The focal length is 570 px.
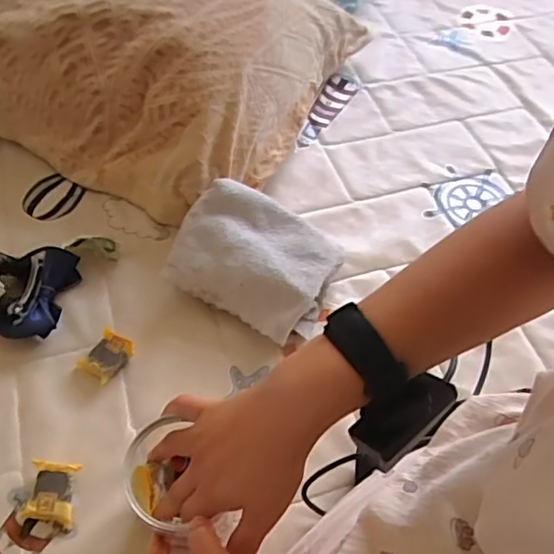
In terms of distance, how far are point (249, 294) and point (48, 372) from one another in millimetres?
217

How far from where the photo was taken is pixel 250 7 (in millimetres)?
707

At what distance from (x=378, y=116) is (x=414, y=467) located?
0.55 m

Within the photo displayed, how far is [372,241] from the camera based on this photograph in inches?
26.94

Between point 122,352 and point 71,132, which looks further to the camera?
point 71,132

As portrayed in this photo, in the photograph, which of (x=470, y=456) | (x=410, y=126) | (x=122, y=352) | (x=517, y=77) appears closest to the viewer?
(x=470, y=456)

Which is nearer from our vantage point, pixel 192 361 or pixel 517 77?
pixel 192 361

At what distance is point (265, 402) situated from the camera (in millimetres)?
342

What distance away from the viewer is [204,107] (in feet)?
2.08

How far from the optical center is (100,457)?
20.09 inches

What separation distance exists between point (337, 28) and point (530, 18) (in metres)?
0.40

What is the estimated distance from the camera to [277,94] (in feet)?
2.31

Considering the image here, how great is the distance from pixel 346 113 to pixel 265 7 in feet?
0.60

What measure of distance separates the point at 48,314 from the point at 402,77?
624 millimetres

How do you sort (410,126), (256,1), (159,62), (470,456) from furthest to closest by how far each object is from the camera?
(410,126)
(256,1)
(159,62)
(470,456)

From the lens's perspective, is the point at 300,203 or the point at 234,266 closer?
the point at 234,266

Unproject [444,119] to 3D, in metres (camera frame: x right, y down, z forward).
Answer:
(0.230, -0.218, 0.839)

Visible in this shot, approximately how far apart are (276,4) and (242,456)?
1.931 feet

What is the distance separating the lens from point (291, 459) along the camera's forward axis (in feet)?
1.13

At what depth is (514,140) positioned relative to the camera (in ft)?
2.68

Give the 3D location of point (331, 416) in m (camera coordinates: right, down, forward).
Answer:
(0.031, 0.083, 0.341)

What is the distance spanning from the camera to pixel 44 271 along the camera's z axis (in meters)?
0.60

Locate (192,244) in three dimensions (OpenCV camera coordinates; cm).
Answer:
(-8.8, -3.3, 58.7)
